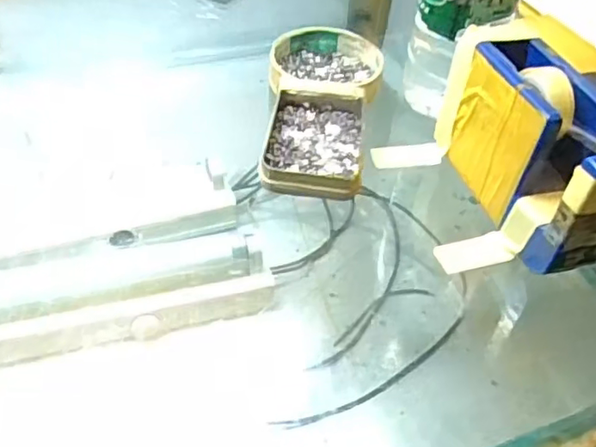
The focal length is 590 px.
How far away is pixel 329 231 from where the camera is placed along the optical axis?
56.7 cm

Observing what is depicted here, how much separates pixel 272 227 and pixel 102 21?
37.4 centimetres

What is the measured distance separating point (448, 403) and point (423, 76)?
0.794 feet

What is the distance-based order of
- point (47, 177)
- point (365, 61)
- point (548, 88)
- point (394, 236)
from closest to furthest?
point (548, 88), point (365, 61), point (394, 236), point (47, 177)

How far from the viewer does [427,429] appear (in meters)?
0.435

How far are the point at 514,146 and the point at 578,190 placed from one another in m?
0.051

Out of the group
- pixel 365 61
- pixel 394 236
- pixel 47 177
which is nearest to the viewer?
pixel 365 61

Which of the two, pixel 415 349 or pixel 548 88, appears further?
pixel 415 349

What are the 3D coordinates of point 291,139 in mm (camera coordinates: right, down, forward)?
(-4, -55, 387)

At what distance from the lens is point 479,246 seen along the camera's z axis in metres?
0.333

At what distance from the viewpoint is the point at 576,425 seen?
26.8 cm

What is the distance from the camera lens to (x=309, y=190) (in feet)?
1.148

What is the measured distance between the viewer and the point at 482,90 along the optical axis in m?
0.334

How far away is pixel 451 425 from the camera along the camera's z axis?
1.434 feet

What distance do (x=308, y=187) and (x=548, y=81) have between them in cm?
14.2

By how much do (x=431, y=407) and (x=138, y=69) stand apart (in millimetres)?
593

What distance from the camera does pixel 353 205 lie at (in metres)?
0.588

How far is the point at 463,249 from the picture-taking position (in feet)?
1.085

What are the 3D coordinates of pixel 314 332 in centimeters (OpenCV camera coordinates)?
(1.4, 9.0, 49.2)

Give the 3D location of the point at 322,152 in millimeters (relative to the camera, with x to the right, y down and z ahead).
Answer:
(16, -45, 378)

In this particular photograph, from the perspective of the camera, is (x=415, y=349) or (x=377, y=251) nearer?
(x=415, y=349)

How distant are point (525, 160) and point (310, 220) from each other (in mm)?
290
